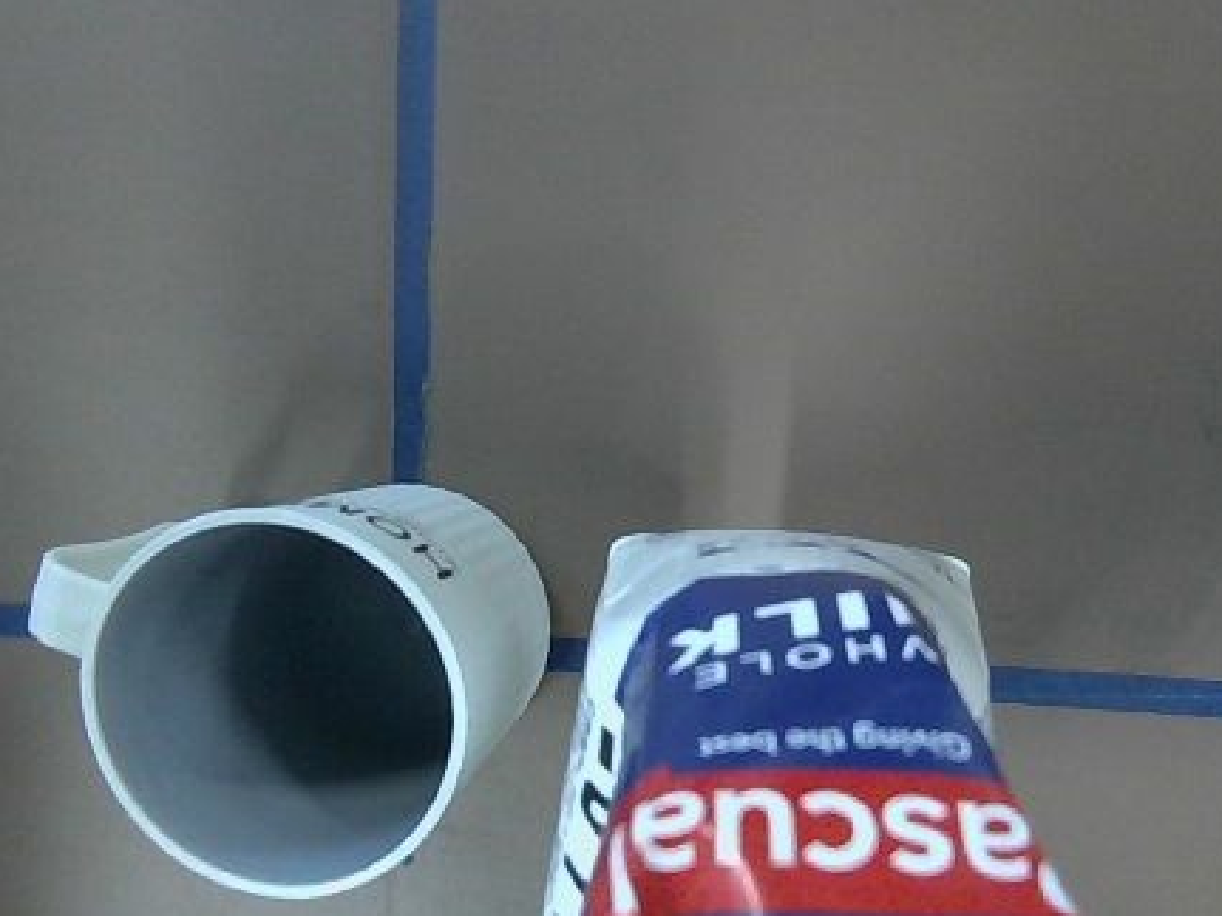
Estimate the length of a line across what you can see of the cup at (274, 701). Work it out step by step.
True size ≈ 11.2 cm
Opposite edges: (92, 745), (547, 637)
Size in the image = √((547 − 92)² + (745 − 637)²) = 468 px
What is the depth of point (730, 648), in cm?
17.2
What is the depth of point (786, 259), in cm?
33.9
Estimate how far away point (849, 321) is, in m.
0.34
